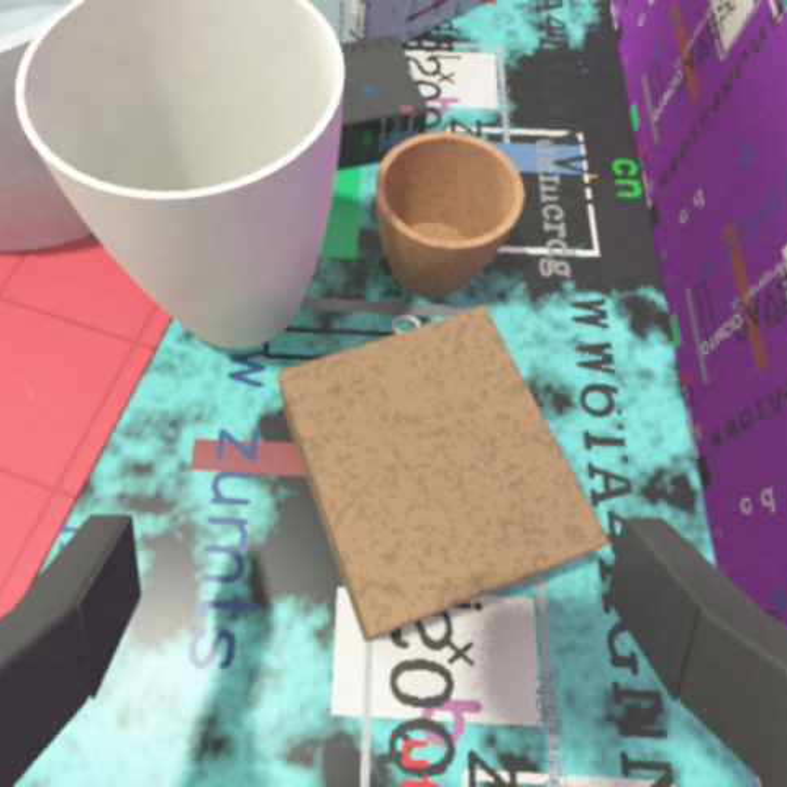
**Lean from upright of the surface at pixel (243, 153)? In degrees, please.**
roughly 11 degrees

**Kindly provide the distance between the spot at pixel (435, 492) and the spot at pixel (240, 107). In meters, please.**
roughly 0.129m

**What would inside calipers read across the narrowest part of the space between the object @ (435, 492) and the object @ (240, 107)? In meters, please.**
roughly 0.020m

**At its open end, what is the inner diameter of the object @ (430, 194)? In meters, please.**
roughly 0.042m

